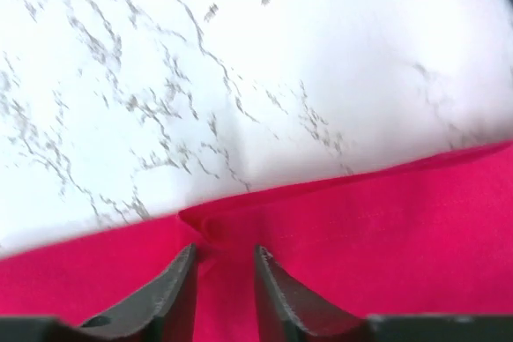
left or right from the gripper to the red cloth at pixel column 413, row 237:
right
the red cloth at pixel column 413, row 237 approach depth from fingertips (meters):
0.011
